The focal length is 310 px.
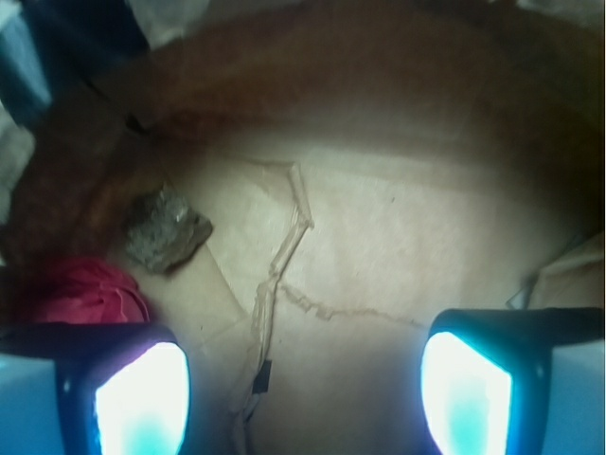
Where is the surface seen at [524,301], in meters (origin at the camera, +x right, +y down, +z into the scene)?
(0.100, 0.030, 0.126)

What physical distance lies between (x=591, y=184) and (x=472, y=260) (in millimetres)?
65

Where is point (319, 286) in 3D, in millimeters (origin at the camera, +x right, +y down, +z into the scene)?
(14, 24, 137)

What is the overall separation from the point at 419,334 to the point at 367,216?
5.5 cm

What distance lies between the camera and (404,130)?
14.0cm

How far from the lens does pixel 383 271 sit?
0.136 meters

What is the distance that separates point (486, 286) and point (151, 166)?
0.537 ft

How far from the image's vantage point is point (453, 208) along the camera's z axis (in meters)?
0.138

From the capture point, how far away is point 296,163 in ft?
0.489

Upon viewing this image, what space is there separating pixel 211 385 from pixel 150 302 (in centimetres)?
4.7

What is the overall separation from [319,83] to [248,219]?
67 mm

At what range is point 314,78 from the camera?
12.9 cm

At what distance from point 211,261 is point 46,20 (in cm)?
10.4

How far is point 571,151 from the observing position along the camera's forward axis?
4.74 inches

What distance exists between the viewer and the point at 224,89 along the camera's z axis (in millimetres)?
134

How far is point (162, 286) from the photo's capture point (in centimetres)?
14.4

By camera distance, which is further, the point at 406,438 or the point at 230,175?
the point at 230,175

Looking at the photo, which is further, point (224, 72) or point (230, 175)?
point (230, 175)

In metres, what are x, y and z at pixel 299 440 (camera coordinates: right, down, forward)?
(0.005, 0.085, 0.123)

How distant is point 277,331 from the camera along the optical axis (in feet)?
0.441
